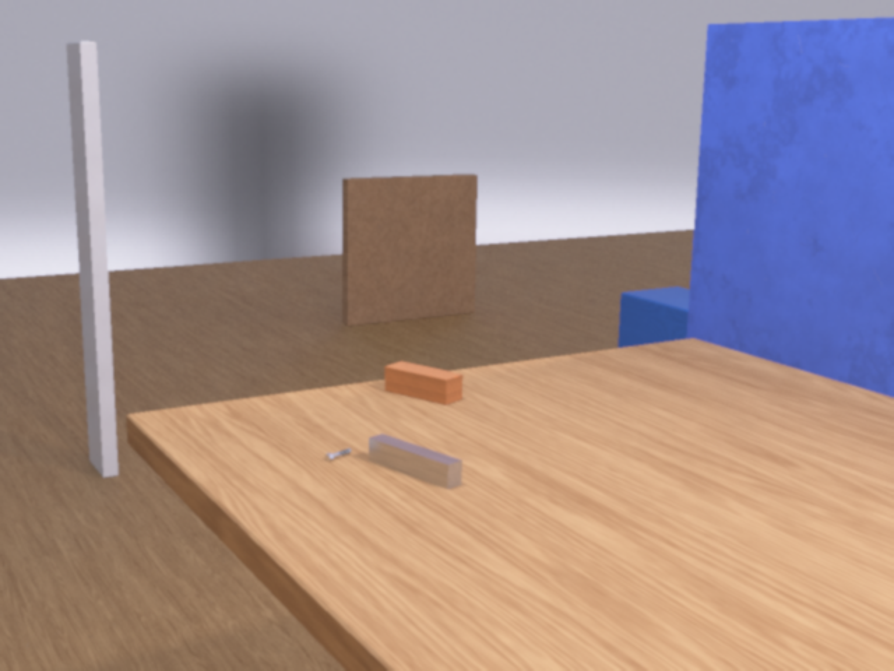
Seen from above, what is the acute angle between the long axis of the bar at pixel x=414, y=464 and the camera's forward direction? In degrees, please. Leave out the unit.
46
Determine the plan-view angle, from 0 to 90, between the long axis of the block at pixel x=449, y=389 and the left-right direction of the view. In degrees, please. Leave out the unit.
37
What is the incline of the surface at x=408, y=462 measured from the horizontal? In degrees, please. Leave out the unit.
90
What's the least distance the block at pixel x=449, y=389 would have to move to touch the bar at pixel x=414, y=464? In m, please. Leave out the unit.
0.158
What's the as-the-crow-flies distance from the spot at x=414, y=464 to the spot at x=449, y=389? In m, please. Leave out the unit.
0.202
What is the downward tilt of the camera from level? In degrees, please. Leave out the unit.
13
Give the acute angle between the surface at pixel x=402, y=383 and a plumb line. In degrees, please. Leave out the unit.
0
